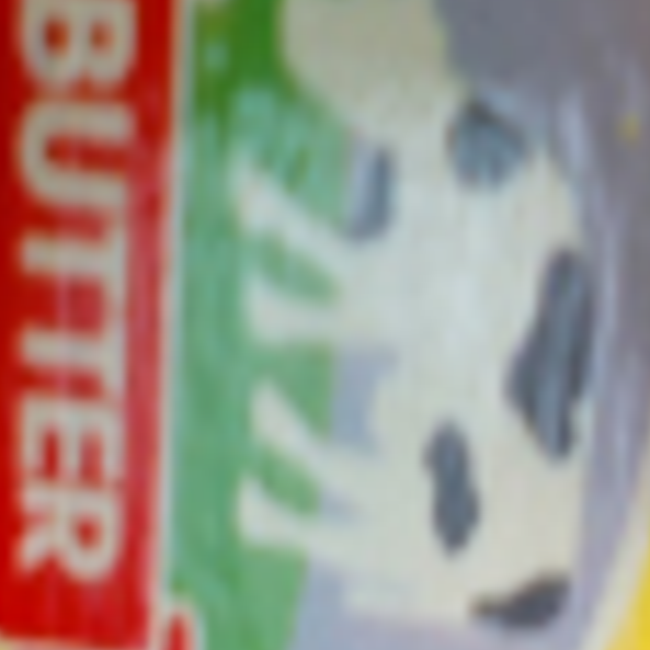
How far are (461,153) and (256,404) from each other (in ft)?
0.049

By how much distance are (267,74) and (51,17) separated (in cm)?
1.1

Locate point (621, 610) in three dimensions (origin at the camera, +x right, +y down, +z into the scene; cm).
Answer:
(1.7, 1.2, 8.2)

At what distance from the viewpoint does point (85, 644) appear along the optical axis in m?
0.080

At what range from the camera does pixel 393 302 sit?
0.073 m

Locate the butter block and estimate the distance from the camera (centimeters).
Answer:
(347, 199), 7.1 centimeters

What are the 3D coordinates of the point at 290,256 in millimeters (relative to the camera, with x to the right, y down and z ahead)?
(-2, -3, 72)

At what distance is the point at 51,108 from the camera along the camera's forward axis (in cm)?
6.9

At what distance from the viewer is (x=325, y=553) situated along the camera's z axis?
78 mm

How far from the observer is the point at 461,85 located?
70mm

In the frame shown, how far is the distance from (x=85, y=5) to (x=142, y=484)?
21 millimetres

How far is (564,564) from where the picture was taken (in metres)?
0.080

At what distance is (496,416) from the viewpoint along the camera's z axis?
0.076 metres

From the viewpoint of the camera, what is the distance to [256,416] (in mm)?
75
